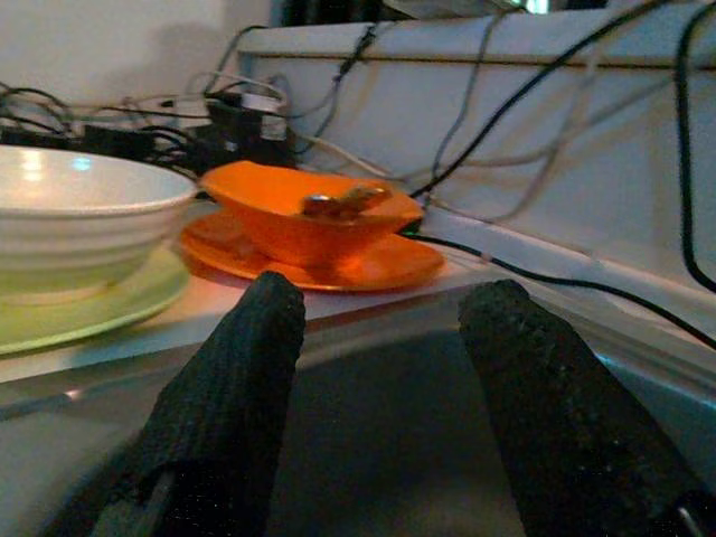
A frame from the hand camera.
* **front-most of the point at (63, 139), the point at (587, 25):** point at (587, 25)
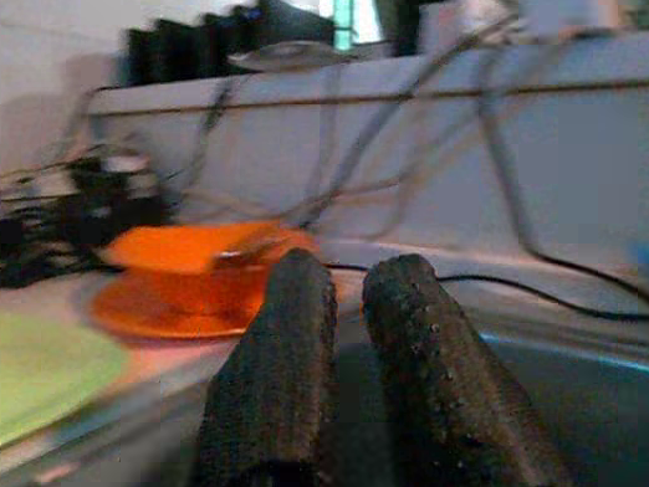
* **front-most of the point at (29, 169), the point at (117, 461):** point at (117, 461)
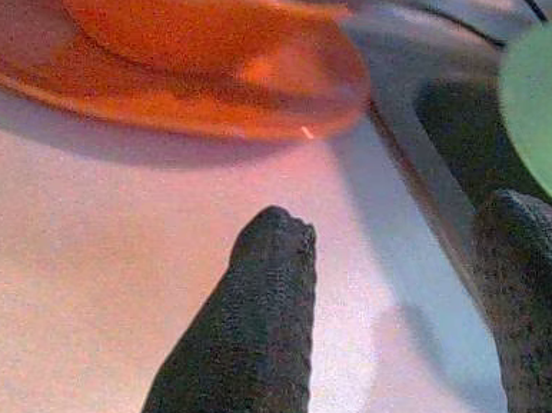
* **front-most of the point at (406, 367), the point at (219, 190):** point at (406, 367)
